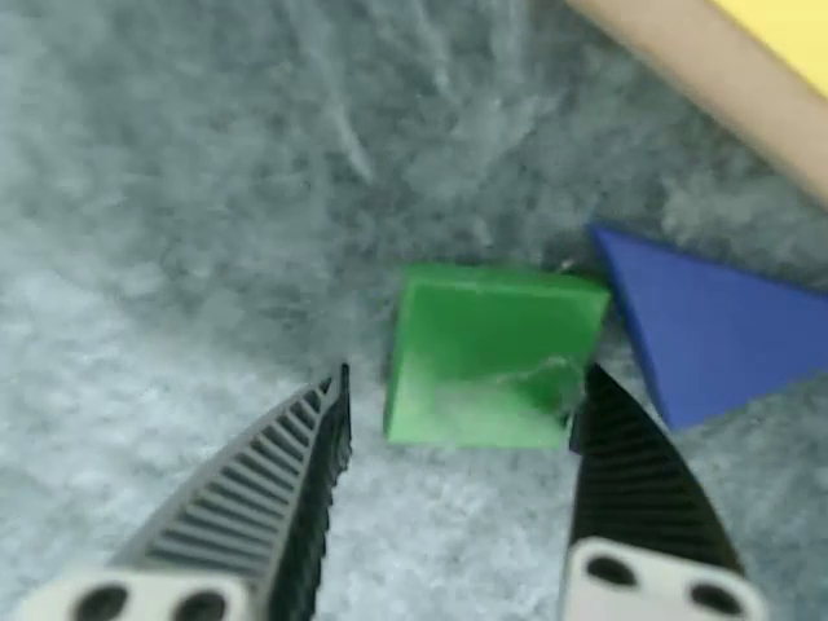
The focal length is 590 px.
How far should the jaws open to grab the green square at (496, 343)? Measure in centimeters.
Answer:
I'd say 3.6 centimeters.
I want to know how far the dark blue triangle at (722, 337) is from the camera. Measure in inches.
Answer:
Around 4.3 inches.
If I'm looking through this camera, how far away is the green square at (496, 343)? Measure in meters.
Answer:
0.107 meters.
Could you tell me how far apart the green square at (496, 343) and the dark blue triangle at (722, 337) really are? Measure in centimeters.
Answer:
Roughly 4.2 centimeters in a straight line.
